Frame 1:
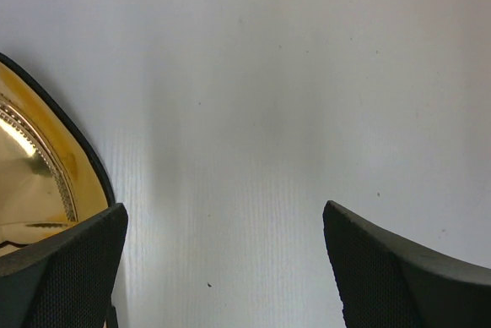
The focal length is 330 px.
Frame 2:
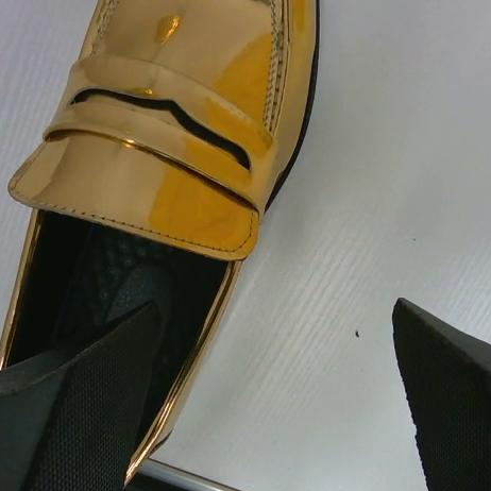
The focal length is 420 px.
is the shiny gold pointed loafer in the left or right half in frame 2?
left

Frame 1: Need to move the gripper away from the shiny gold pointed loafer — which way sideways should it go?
right

